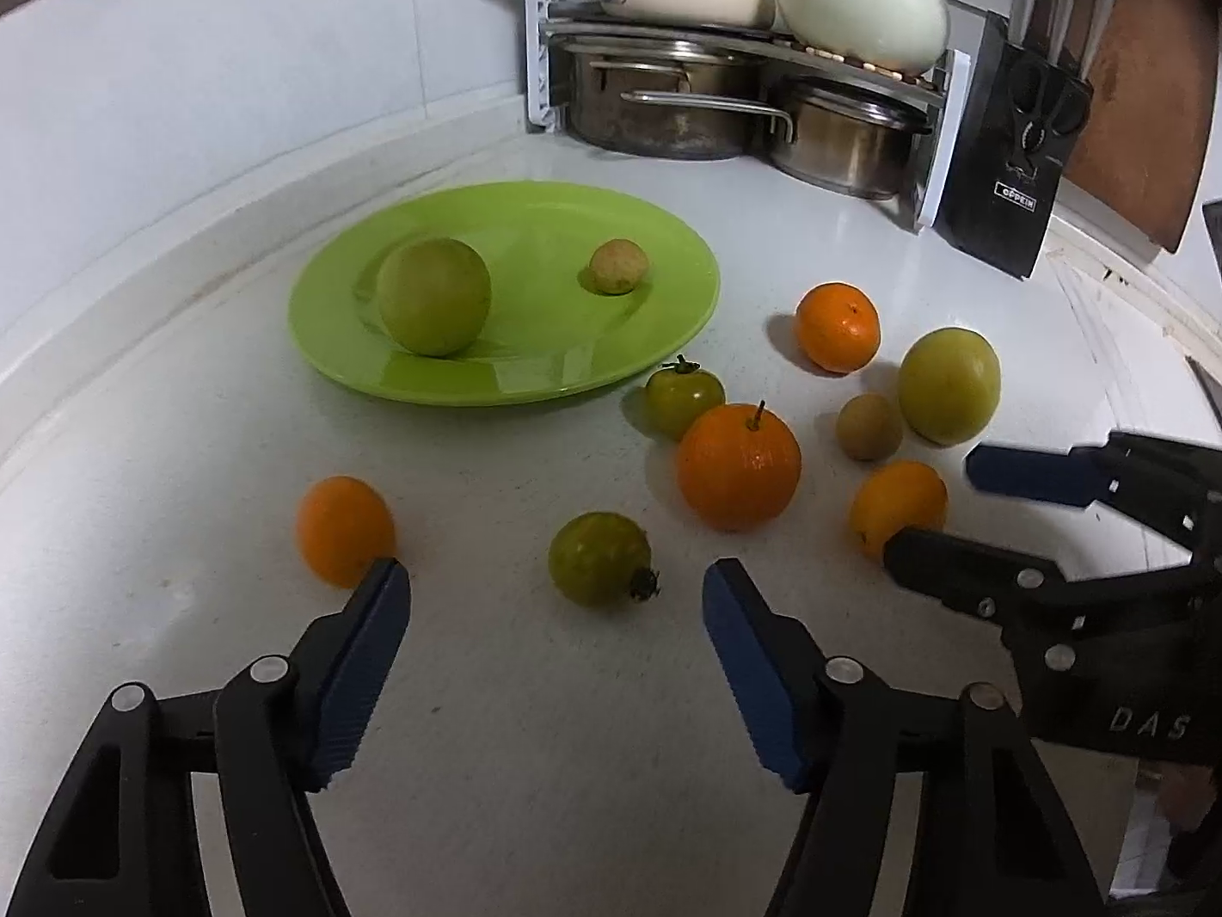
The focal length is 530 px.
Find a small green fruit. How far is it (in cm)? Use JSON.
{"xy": [600, 558], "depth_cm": 13.7}
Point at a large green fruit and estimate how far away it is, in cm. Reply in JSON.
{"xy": [433, 309], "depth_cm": 19.8}
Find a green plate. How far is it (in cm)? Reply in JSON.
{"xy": [673, 327], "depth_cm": 21.8}
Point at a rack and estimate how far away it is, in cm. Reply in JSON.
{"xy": [791, 51], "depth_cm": 30.9}
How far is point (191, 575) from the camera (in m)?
0.15
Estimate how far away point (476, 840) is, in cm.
10.2
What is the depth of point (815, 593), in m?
0.15
